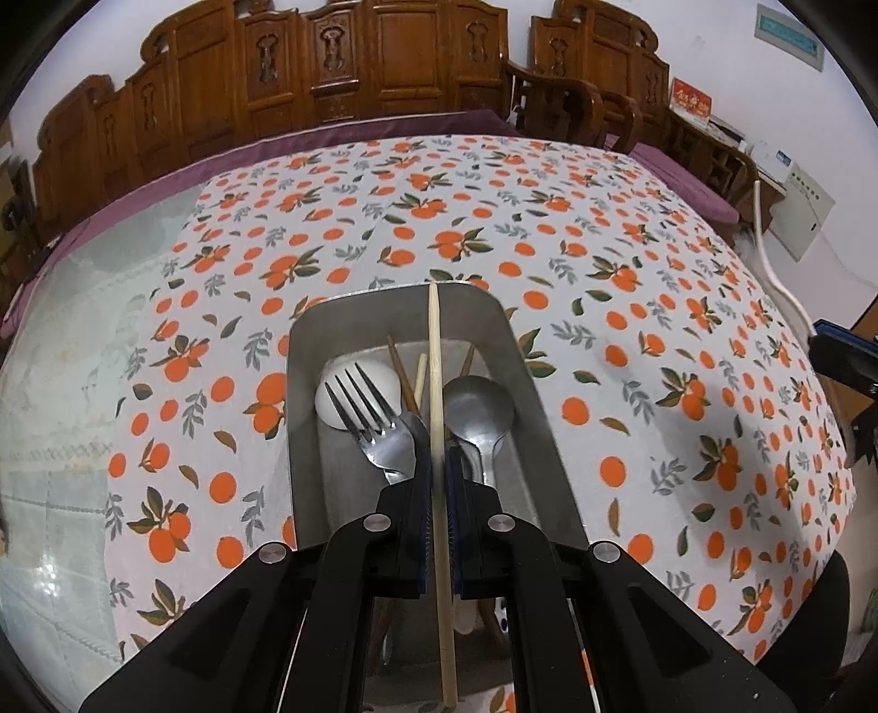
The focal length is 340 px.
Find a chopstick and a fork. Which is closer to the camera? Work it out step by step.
Chopstick: pixel (437, 419), depth ~ 13.3 cm
Fork: pixel (388, 446), depth ~ 17.5 cm
Depths: 13.3 < 17.5
Closer: chopstick
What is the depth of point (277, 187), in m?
0.372
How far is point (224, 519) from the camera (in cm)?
16.4
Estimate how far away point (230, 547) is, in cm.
15.5
